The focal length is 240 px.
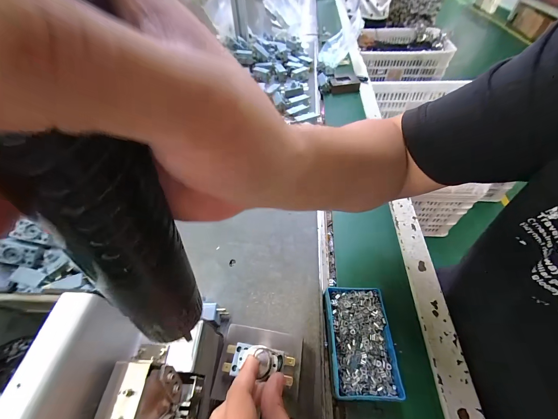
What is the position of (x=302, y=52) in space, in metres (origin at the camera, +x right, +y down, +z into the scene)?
(0.066, -0.441, 0.680)

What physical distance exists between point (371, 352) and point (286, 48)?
75.2cm

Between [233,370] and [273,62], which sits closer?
[233,370]

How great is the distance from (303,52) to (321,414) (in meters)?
0.782

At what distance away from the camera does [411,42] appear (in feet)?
4.332

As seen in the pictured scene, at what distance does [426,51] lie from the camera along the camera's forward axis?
116.8 centimetres

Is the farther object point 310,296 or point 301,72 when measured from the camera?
point 301,72

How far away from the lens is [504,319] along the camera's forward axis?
0.878 feet

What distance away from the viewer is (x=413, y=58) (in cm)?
117.8

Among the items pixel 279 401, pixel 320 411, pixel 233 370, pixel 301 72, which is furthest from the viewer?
pixel 301 72

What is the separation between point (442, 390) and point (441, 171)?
0.233 meters

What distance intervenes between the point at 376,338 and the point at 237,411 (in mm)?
191

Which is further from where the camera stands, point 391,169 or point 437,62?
point 437,62

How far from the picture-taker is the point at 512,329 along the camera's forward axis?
0.260 metres

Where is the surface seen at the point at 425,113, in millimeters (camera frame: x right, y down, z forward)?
(141, -92, 232)

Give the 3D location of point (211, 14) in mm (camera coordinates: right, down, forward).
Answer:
(-233, -676, 838)

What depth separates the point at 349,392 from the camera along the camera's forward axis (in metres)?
0.253

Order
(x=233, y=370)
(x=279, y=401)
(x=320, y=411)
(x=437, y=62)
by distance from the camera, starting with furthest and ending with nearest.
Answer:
(x=437, y=62), (x=320, y=411), (x=233, y=370), (x=279, y=401)

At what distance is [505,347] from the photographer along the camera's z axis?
25.9cm

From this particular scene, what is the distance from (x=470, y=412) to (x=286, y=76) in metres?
0.708

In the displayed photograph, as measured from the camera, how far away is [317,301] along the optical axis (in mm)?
298

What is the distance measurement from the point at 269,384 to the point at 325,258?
194 millimetres

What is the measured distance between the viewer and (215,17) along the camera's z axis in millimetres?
850
